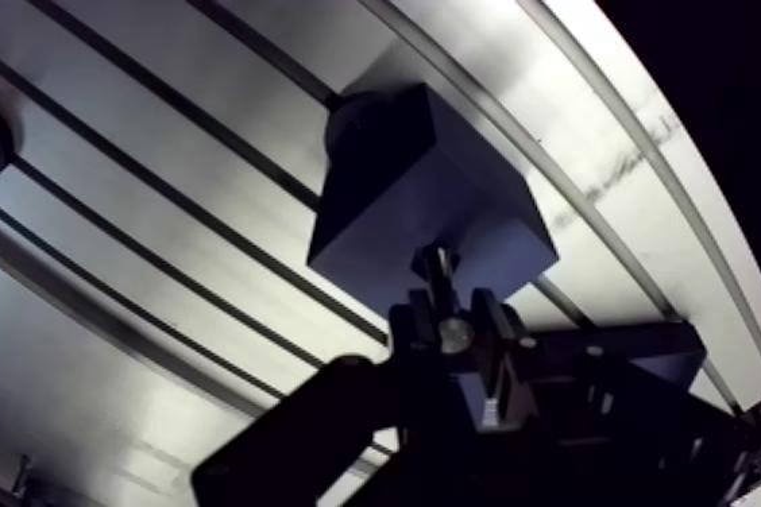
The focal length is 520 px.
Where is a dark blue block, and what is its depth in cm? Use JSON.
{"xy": [423, 188], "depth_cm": 18.6}
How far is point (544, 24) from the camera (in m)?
0.216
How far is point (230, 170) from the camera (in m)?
0.265
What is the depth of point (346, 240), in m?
0.201
